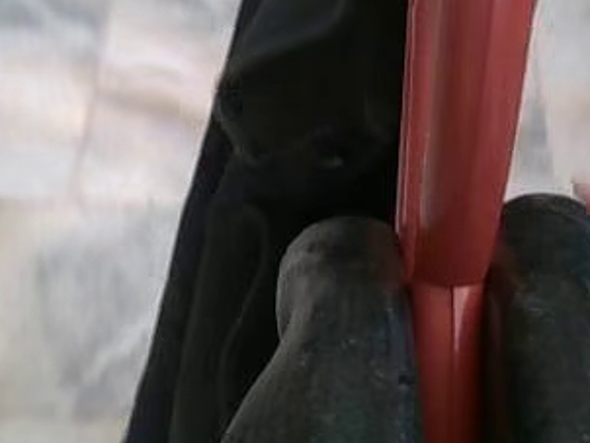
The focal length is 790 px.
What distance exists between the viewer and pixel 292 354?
0.221 feet

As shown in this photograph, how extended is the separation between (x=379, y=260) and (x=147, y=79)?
0.991m

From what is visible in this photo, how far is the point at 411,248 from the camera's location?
0.250ft

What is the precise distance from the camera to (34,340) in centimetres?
81.5

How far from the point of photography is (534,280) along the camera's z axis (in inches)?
2.79

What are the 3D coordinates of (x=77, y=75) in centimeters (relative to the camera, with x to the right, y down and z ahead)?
(-27.2, -18.5, 101.7)

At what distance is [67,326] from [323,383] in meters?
0.806

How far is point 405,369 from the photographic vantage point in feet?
0.209

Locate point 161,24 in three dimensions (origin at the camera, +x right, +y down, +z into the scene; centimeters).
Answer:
(-18.0, -27.0, 108.9)

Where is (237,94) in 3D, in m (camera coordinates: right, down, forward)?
(-0.010, -0.023, 0.146)

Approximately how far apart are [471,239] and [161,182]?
2.910 ft

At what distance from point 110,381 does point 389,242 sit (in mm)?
761

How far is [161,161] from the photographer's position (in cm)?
96.0

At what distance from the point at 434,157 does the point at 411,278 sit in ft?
0.039

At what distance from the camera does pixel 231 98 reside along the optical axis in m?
0.148

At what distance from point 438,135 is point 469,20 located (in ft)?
0.035

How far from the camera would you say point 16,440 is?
759mm

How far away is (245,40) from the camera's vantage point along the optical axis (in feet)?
0.471
